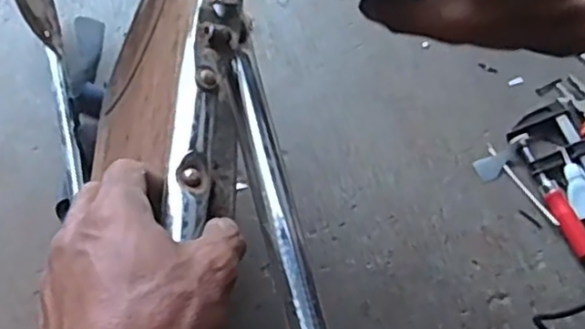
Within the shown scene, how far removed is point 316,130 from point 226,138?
38.4 centimetres

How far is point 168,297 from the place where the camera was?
0.858 ft

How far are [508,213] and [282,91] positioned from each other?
29.9cm

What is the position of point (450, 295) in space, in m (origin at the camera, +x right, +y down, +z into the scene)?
(0.171, 0.142, 0.680)

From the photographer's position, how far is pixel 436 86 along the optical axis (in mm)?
784

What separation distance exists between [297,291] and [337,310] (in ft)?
1.173

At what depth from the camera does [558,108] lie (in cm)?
74.3

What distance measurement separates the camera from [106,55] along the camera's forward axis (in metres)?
0.835

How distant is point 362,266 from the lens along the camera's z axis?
0.698 meters

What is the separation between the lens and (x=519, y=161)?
729 millimetres

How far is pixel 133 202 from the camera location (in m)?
0.295

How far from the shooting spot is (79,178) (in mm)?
747

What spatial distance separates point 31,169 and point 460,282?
0.512 meters

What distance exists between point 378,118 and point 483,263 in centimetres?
21.0

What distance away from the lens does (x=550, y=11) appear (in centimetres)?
35.0

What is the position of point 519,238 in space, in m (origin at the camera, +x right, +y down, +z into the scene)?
(0.251, 0.082, 0.700)

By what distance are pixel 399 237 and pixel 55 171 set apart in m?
0.410

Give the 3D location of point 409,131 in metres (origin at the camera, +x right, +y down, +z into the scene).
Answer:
(0.137, -0.037, 0.759)
